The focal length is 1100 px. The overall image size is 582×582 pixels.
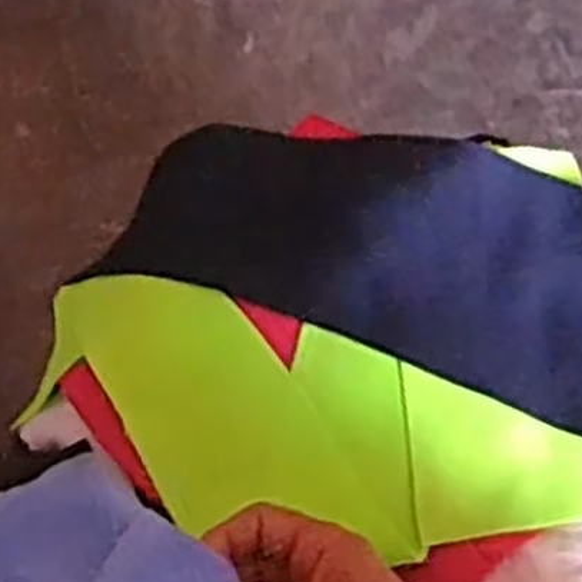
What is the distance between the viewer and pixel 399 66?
1.212 metres

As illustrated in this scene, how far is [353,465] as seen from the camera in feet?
1.825

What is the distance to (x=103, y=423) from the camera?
1.877ft

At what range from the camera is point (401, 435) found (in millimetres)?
562

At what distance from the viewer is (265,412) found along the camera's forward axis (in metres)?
0.568

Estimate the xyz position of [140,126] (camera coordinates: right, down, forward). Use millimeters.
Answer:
(-158, -174, 1149)

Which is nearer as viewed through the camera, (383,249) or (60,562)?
(60,562)

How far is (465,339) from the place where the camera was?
1.962 feet

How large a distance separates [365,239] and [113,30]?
682 millimetres

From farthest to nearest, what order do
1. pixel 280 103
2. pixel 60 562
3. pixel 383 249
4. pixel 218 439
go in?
pixel 280 103
pixel 383 249
pixel 218 439
pixel 60 562

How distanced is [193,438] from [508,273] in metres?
0.192

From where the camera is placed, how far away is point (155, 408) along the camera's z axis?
1.858ft

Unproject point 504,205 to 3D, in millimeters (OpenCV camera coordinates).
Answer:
(117, -48, 626)

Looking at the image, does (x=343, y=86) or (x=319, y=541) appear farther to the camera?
(x=343, y=86)

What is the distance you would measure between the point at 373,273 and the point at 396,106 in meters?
0.614

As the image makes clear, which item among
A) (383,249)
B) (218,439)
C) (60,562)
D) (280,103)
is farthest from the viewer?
(280,103)

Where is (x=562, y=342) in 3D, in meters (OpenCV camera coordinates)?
(0.139, 0.026, 0.593)

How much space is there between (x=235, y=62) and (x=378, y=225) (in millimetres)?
613

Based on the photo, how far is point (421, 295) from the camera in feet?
1.996

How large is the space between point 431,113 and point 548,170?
0.559 metres

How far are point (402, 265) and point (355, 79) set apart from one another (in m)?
0.621

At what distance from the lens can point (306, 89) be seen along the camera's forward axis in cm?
118.0
